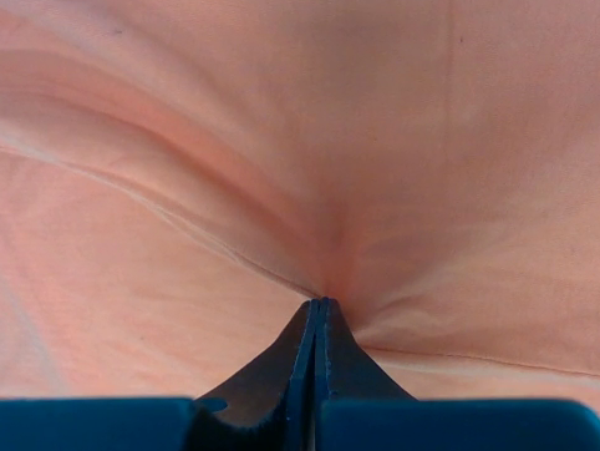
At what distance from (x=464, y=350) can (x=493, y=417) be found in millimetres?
171

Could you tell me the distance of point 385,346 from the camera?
0.20 metres

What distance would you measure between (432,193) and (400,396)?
10.0cm

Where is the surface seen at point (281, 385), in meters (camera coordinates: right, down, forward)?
(-0.003, 0.027, 0.083)

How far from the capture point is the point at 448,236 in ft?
0.56

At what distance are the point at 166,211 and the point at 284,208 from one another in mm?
54

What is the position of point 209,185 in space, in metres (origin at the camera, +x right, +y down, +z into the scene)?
(-0.034, -0.015, 0.194)

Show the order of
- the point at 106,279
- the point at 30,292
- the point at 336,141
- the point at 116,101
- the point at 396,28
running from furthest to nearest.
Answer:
the point at 30,292 > the point at 106,279 > the point at 116,101 > the point at 336,141 > the point at 396,28

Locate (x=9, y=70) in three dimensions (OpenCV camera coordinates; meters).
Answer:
(-0.113, -0.060, 0.202)

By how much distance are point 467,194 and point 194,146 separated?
0.329 ft

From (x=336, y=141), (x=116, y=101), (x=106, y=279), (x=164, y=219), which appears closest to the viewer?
(x=336, y=141)

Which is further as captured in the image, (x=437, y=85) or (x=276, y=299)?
(x=276, y=299)

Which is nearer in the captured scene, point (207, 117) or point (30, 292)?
point (207, 117)

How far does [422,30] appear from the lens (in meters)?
0.14

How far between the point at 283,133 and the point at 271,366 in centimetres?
9.9

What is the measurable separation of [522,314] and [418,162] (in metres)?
0.07

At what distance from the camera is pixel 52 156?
0.22 m

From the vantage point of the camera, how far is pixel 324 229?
0.19m

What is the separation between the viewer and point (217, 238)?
206mm

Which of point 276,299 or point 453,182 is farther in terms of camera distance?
point 276,299

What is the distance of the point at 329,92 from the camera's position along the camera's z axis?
0.16 metres

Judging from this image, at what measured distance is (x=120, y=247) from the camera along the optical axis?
232 millimetres

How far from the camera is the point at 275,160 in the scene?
179mm
